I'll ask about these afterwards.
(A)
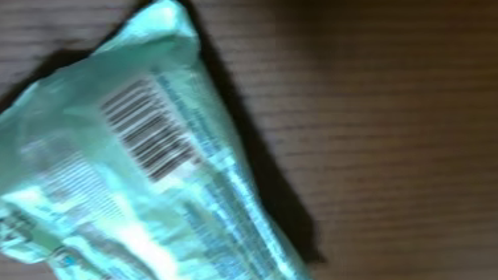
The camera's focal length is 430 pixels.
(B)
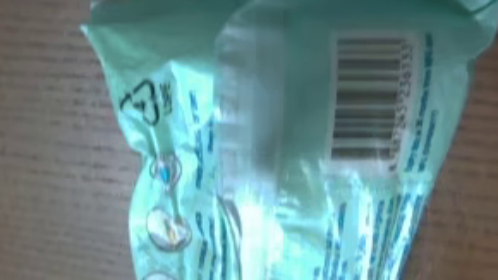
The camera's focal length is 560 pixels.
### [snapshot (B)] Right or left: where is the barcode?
Right.

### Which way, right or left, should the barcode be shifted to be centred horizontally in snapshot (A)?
Right.

